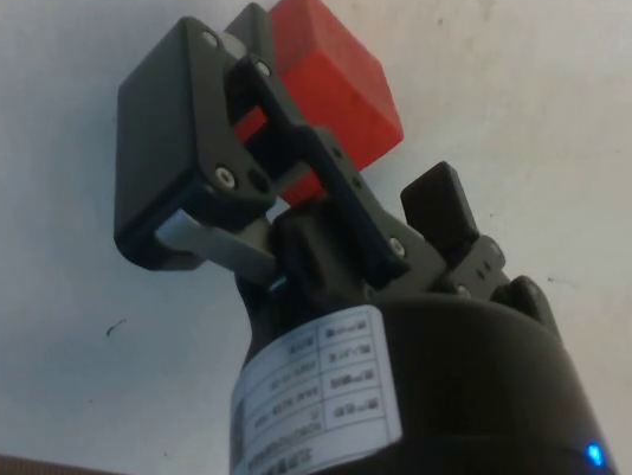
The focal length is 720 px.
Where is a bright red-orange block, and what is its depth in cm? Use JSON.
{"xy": [333, 77], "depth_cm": 23.0}
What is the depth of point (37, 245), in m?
0.341
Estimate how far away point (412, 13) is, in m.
0.272
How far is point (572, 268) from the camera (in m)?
0.365
